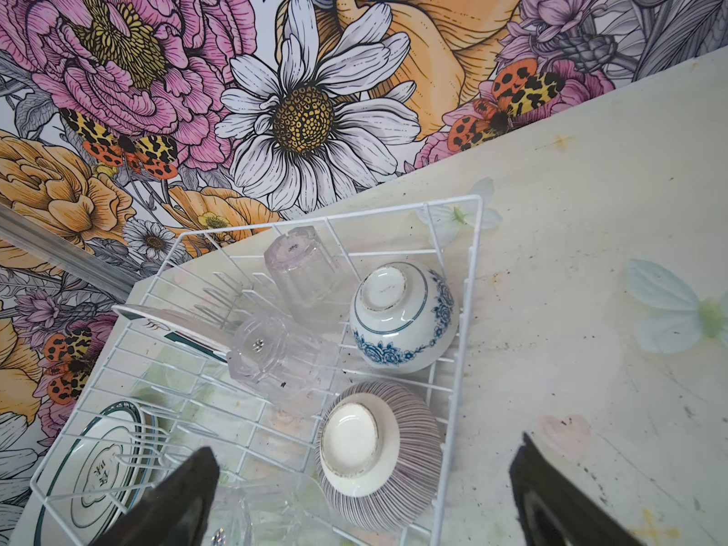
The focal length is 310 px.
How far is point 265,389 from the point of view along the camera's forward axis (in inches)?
10.53

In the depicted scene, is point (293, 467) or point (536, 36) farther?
point (536, 36)

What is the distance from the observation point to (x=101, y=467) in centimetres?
43.1

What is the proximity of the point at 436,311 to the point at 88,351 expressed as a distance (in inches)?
31.84

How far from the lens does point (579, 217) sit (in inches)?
12.74

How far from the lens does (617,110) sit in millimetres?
374

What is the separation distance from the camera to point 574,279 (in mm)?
294

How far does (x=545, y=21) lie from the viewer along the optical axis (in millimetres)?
361

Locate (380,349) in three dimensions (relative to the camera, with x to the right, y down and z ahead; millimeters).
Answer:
(15, 67, 279)

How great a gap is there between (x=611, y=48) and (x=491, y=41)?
143 millimetres

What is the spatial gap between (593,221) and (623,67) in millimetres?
222

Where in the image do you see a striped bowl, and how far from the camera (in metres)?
(379,454), 0.211 metres

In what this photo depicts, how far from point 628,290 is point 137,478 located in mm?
587

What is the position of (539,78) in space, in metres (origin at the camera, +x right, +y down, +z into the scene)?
(0.225, -0.232, 0.406)

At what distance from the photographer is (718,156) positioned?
11.61 inches

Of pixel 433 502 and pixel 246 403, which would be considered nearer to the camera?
pixel 433 502

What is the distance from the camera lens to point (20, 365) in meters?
0.580

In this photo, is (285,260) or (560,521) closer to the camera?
(560,521)
